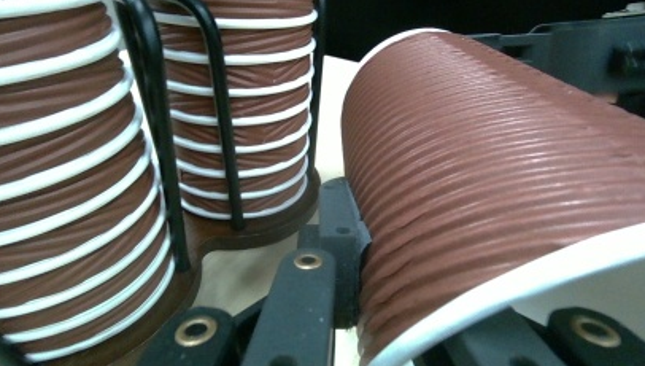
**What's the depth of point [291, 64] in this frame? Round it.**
approximately 6 inches

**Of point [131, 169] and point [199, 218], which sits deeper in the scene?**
point [199, 218]

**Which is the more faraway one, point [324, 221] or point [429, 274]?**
point [324, 221]

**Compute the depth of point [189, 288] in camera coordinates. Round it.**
approximately 6 inches

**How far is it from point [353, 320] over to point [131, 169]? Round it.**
approximately 4 inches

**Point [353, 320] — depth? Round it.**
approximately 3 inches

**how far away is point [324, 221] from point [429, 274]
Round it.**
approximately 1 inch

